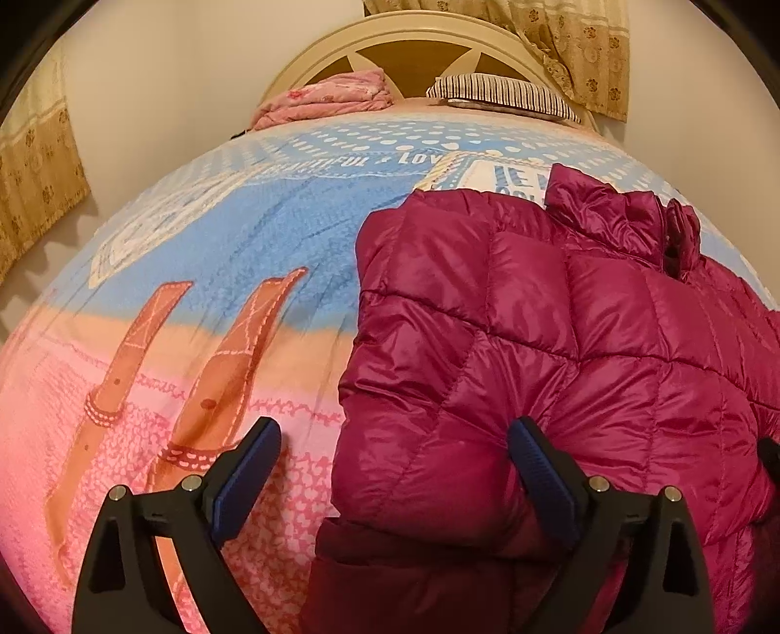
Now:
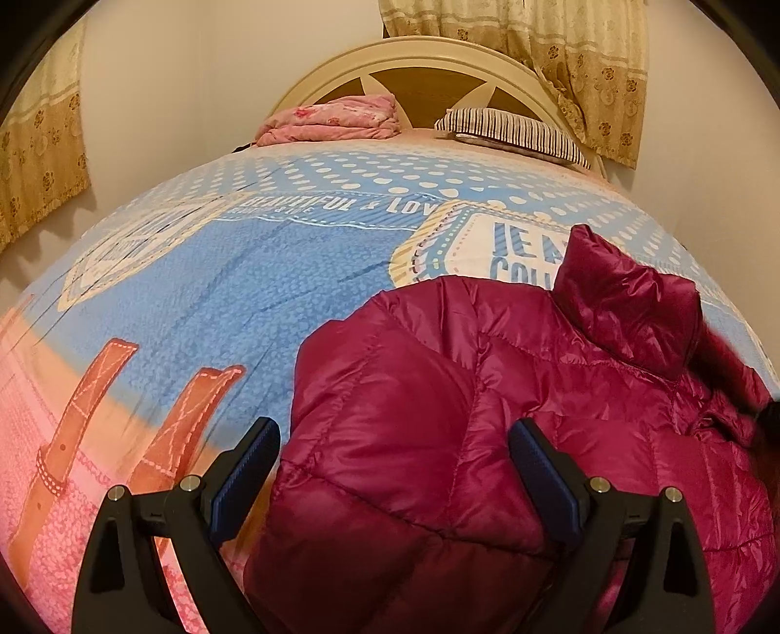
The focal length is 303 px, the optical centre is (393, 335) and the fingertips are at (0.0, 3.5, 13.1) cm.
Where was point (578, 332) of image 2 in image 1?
[571, 230]
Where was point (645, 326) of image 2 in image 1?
[626, 225]
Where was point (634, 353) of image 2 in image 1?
[621, 243]
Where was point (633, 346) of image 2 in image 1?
[619, 237]
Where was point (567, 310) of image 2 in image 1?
[559, 218]
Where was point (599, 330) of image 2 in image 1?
[589, 228]
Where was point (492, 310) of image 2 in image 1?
[502, 206]
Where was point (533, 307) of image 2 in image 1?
[534, 211]
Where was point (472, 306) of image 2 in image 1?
[486, 203]
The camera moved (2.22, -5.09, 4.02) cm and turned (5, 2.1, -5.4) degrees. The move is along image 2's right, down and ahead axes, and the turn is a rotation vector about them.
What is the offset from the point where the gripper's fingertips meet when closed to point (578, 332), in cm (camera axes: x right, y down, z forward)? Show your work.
In image 1: (571, 230)
Lens distortion: too large to triangulate
Depth: about 17.2 cm
Right of the camera: about 12.2 cm
Down from the camera: about -0.2 cm
Offset = (right, down, depth) - fingertips = (12.2, -0.2, 17.2) - (0.0, 3.5, 13.1) = (12.2, -3.7, 4.1) cm
If I closed now, would that point be between the fingertips? no
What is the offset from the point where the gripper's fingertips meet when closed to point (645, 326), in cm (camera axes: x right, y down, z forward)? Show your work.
In image 1: (626, 225)
Lens distortion: too large to triangulate
Depth: about 14.6 cm
Right of the camera: about 16.5 cm
Down from the camera: about -0.5 cm
Offset = (right, down, depth) - fingertips = (16.5, -0.5, 14.6) - (0.0, 3.5, 13.1) = (16.5, -4.0, 1.5) cm
If I closed now, would that point be between the fingertips? no
